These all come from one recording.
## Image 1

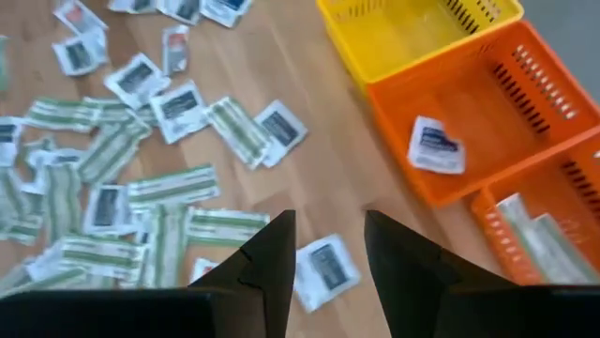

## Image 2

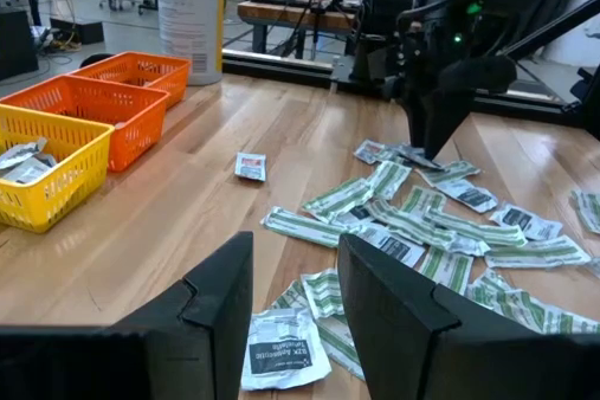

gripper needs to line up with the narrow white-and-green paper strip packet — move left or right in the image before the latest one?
Left
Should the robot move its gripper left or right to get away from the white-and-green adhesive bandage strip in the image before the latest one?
Right
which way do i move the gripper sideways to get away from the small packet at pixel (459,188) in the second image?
Left
